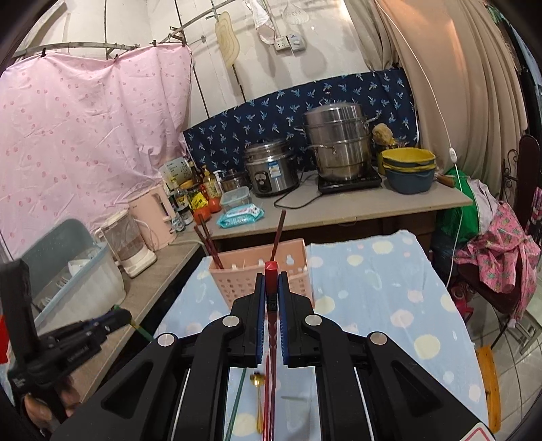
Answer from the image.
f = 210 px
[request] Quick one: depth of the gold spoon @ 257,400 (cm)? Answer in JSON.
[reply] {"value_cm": 26.3}
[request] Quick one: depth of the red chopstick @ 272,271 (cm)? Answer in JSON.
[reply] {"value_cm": 11.1}
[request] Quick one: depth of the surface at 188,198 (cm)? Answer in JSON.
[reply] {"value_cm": 113.8}
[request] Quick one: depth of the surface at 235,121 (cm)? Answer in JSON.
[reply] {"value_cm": 115.1}
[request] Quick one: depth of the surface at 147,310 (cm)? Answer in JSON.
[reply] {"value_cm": 48.2}
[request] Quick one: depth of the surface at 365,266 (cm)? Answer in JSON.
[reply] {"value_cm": 48.4}
